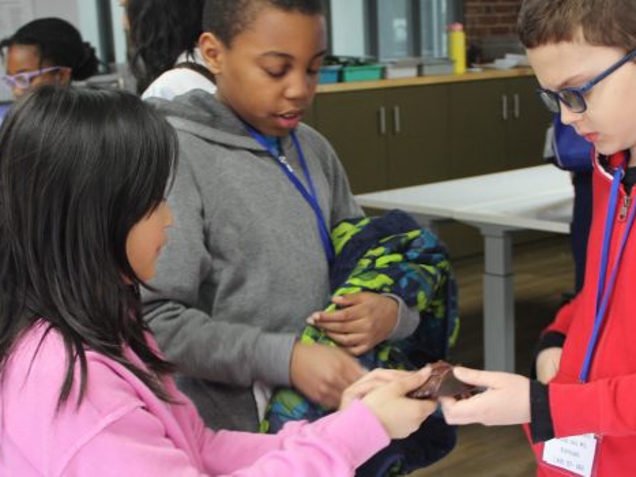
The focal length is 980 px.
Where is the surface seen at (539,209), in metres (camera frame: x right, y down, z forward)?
(0.78, -0.10, 3.43)

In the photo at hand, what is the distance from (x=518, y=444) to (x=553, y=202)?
2.88ft

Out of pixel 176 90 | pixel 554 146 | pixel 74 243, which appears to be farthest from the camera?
pixel 554 146

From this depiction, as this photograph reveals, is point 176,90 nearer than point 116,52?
Yes

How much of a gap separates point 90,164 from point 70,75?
2308 millimetres

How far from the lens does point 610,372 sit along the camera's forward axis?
1.32 meters

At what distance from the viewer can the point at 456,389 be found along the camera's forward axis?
1339 millimetres

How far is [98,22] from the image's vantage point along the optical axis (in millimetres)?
5451

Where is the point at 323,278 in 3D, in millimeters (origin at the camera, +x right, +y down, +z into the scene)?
(9, 67, 1626)

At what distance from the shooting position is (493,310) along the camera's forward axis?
137 inches

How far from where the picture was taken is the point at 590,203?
2931 mm

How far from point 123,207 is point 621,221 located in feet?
2.20

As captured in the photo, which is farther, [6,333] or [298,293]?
[298,293]

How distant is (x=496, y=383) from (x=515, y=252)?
5.23 m

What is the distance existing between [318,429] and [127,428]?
27 cm

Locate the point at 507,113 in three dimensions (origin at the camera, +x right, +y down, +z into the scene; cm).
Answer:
(122, -80, 628)

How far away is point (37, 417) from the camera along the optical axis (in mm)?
1093

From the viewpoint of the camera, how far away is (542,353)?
1.57 m

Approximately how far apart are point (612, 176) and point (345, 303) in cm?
45

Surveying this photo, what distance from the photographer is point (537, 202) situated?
11.7 feet

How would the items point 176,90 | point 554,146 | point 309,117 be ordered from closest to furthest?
point 176,90
point 554,146
point 309,117

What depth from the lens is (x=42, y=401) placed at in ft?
3.58

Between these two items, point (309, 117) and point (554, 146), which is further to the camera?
point (309, 117)
